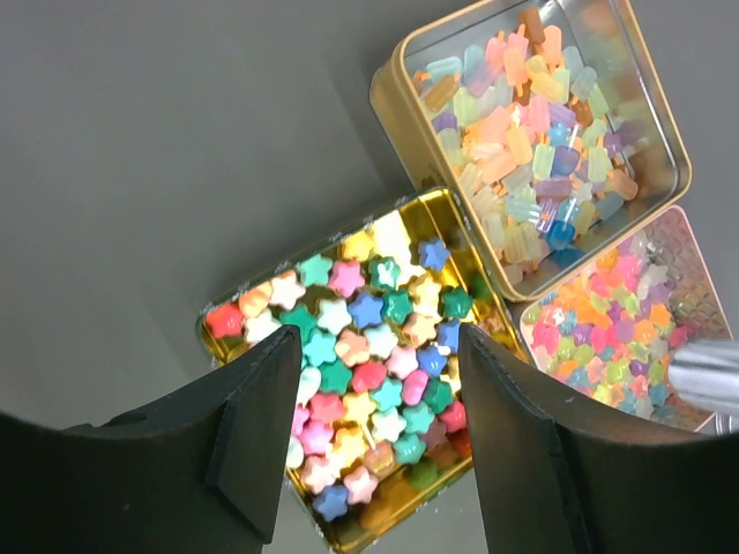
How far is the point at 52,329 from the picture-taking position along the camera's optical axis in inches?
10.13

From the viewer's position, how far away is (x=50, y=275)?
10.09 inches

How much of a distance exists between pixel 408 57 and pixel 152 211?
0.197 m

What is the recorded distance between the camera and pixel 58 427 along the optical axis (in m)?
0.260

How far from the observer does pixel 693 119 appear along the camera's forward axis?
408 millimetres

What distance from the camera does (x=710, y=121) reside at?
41.5 centimetres

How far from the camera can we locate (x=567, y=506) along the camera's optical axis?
0.062 meters

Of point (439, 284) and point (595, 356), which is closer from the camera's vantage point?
point (439, 284)

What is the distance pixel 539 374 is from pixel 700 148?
1.424ft

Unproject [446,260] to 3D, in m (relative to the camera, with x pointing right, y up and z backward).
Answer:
(0.050, 0.012, -0.320)

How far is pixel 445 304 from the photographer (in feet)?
1.051

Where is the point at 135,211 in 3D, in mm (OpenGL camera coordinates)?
(-144, 40, -269)

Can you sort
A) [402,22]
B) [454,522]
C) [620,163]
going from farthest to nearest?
[620,163] → [454,522] → [402,22]

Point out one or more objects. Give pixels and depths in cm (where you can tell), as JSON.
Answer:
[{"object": "shiny gold tin", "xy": [388, 224]}, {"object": "candies", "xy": [357, 369], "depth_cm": 29.9}]

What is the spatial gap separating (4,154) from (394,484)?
0.309 metres

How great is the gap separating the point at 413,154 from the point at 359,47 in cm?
8.4

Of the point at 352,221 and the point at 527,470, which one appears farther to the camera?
the point at 352,221

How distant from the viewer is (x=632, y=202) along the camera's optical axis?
368mm
